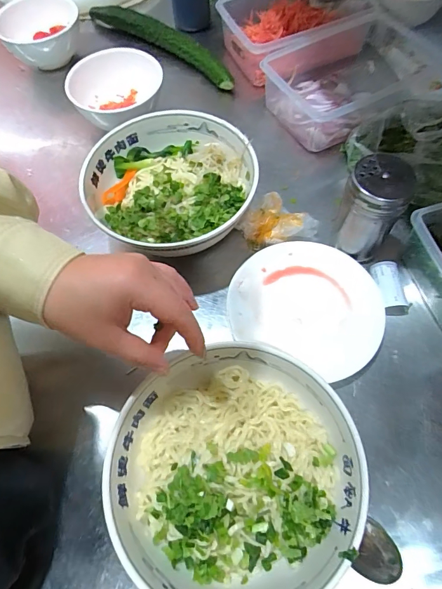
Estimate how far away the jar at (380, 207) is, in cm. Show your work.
Endpoints: (399, 157), (342, 251)
Real span ~ 12.2 cm
Apparent span = sqrt((399 - 342)**2 + (251 - 157)**2) = 110 px
Focal length ~ 380 px
Distance = focal length * real span / apparent span = 380 * 12.2 / 110 = 42.1 cm
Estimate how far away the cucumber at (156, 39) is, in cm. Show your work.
Endpoints: (90, 9), (233, 87)
Real span ~ 27.8 cm
Apparent span = sqrt((233 - 90)**2 + (87 - 9)**2) = 163 px
Distance = focal length * real span / apparent span = 380 * 27.8 / 163 = 64.8 cm
